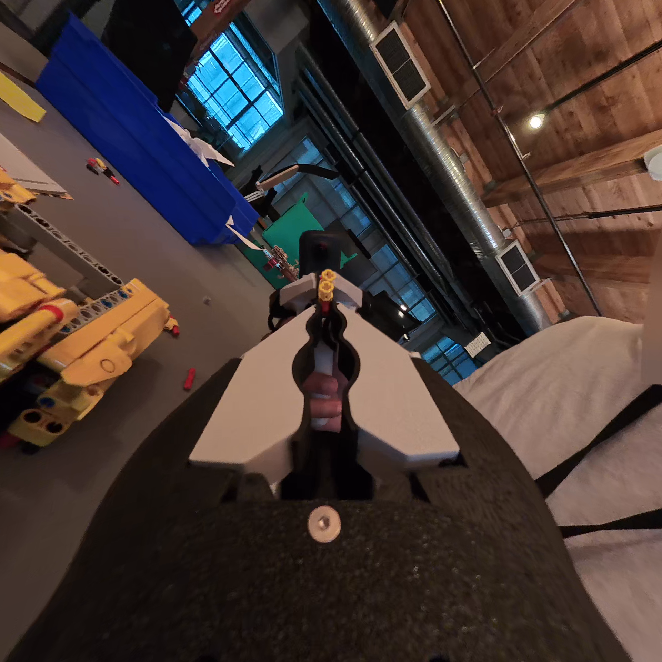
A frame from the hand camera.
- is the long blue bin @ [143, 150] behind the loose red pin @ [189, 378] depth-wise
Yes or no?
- Yes.
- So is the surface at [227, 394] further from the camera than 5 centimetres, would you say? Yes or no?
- Yes.
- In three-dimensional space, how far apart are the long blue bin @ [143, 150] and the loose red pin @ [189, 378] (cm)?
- 37.6 centimetres.
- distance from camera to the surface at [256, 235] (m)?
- 1.253 metres.
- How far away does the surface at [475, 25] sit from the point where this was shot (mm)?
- 2669 millimetres.
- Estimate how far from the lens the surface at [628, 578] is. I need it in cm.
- 17.1 centimetres.
